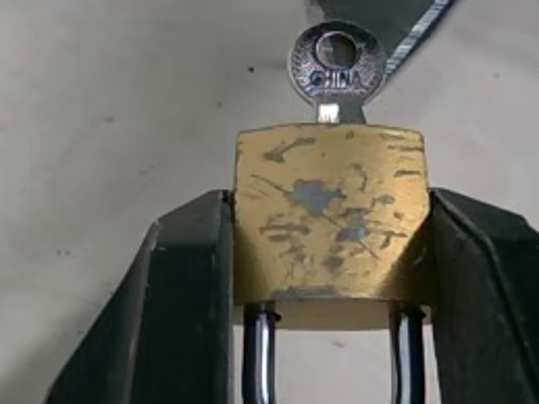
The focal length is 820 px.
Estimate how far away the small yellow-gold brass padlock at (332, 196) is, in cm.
10.1
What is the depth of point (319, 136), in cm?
10.1
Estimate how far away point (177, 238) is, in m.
0.085
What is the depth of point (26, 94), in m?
0.191
